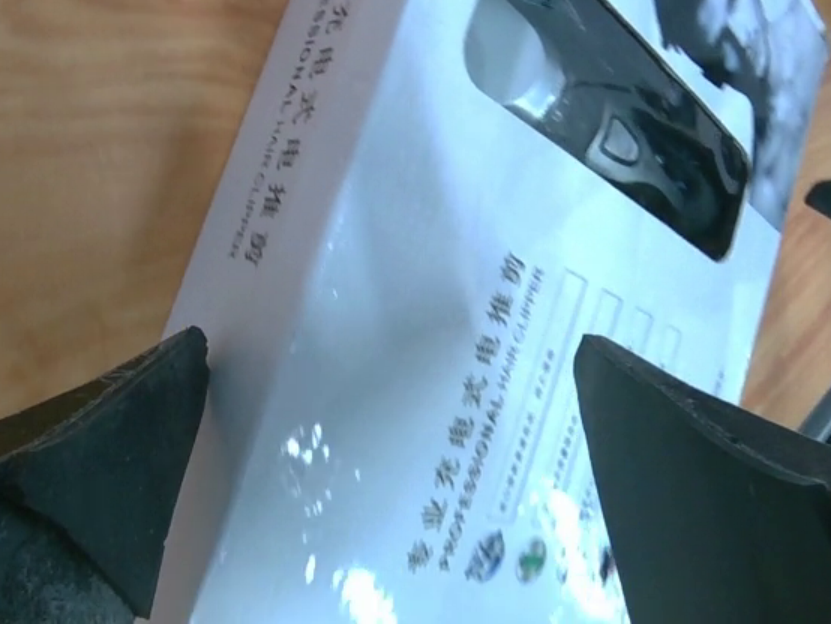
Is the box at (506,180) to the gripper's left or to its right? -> right
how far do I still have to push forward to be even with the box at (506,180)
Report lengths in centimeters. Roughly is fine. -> 4
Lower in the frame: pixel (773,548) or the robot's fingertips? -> pixel (773,548)
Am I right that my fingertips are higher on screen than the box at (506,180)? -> no
